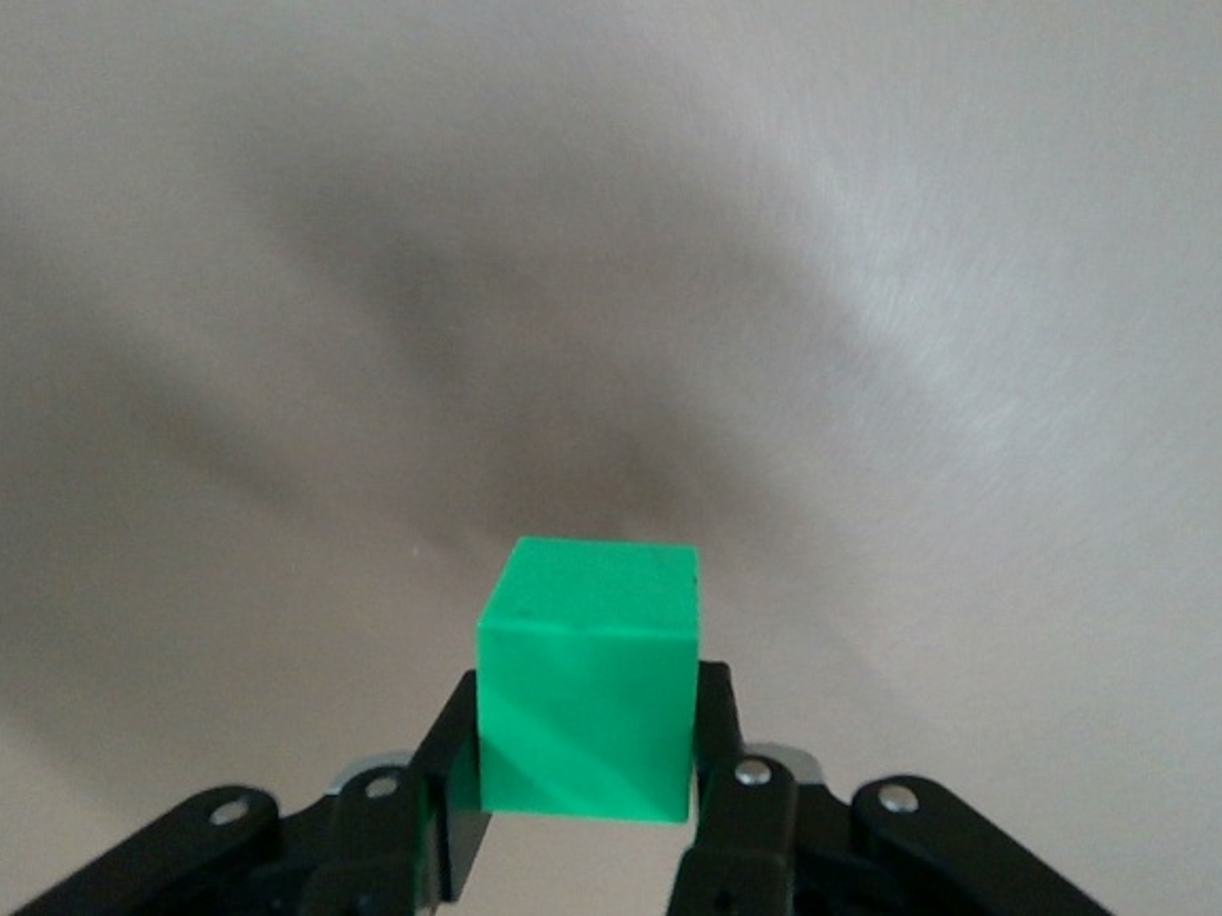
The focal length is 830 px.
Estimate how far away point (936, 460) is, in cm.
19.7
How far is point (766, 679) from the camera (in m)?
0.213
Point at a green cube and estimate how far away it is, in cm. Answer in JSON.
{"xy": [587, 634], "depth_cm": 12.3}
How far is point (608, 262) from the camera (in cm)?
19.6
